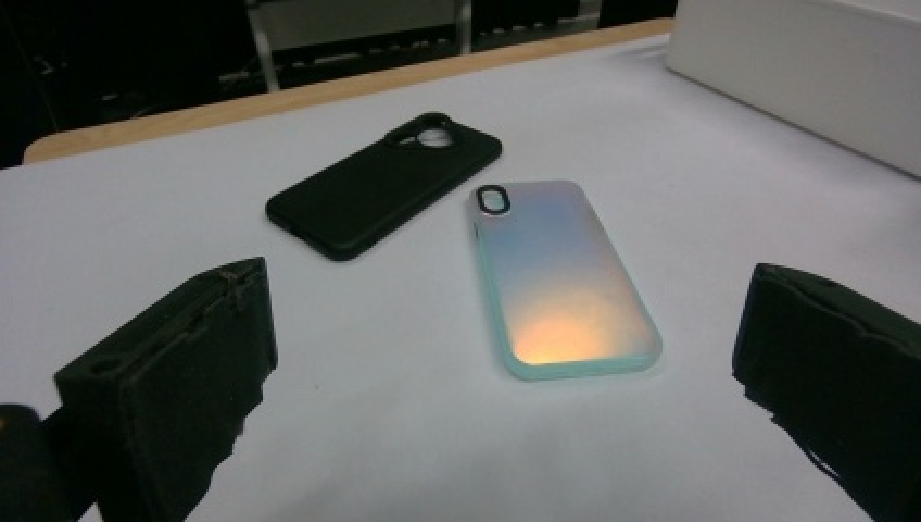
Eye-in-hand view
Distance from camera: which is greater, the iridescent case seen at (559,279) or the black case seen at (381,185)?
I'd go with the black case.

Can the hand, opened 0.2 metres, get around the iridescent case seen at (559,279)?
yes

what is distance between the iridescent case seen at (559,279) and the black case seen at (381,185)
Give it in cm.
Close to 13.2 centimetres.

